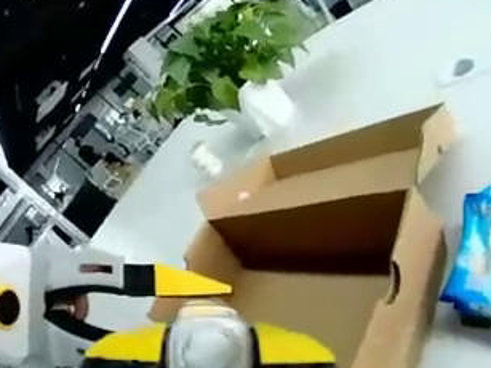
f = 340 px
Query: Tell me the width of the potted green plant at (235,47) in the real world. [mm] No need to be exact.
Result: About 162 millimetres.
